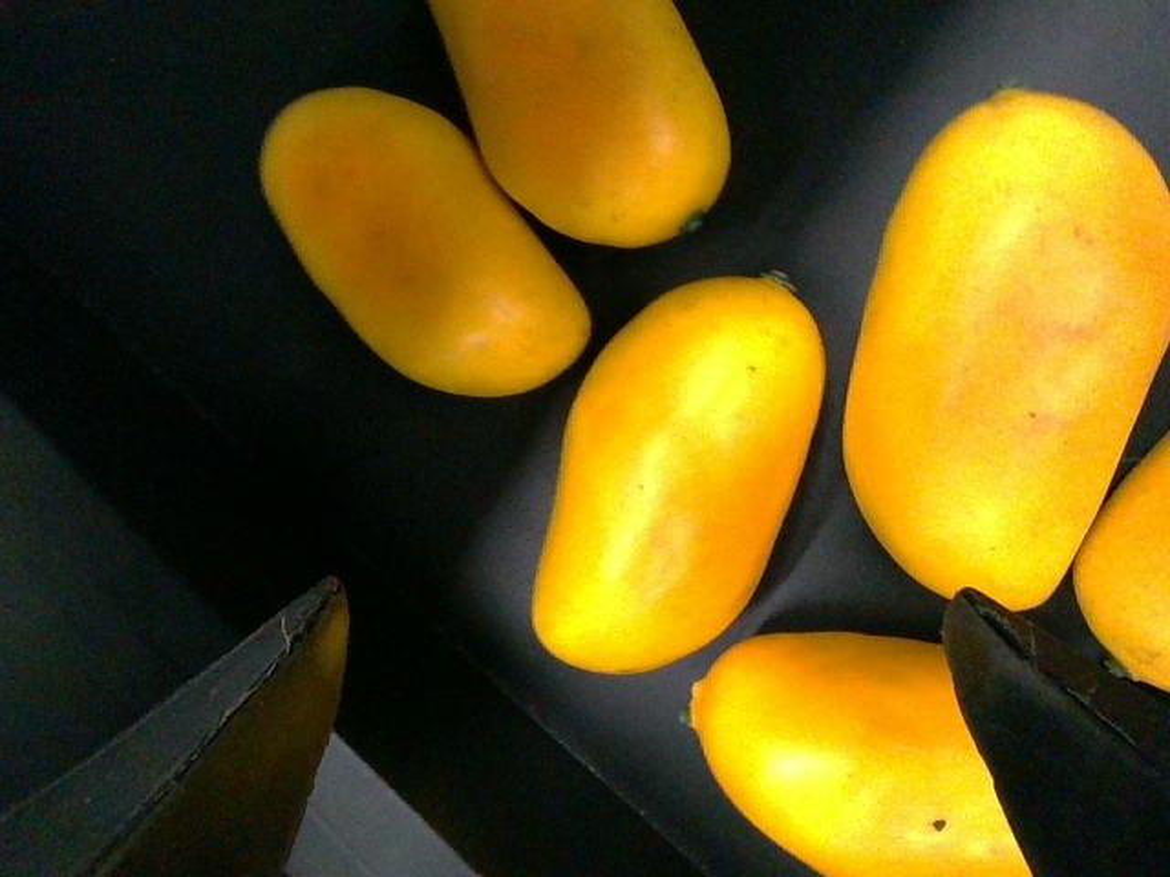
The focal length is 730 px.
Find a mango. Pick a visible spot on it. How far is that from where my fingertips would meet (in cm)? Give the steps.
Where the fingertips would meet: pixel (643, 610), depth ≈ 10.0 cm
Mango: pixel (680, 472), depth ≈ 17.8 cm
Ahead = object depth - fingertip depth = 17.8 - 10.0 = 7.8 cm
Right of the fingertips ≈ 1.5 cm
Down from the fingertips ≈ -1.6 cm
Distance = sqrt(ahead^2 + right^2 + down^2) = sqrt(7.8^2 + 1.5^2 + (-1.6)^2) = 8.1 cm
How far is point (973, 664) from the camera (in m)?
0.09
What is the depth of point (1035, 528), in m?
0.16
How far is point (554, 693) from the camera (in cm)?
24.4
